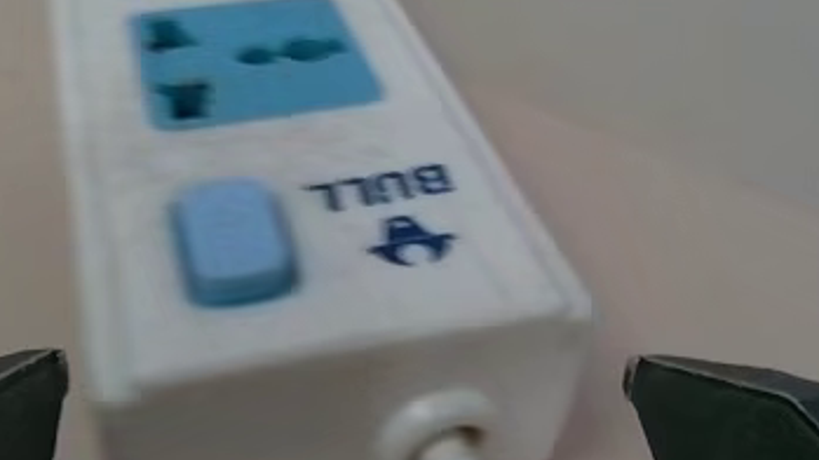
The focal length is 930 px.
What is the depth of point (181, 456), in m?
0.113
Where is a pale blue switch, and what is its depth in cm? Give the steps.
Pixel: (235, 252)
Endpoints: (176, 251), (287, 232)
Span in pixels = √((287 − 176)² + (251 − 232)²) = 113 px
Actual span ≈ 1.4 cm
Distance from the camera = focal length × actual span ÷ span in pixels = 930 × 1.4 ÷ 113 = 11.5 cm
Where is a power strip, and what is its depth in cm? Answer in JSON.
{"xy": [325, 287], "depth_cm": 11.3}
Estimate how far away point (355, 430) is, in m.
0.118
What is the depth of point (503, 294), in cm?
11.2
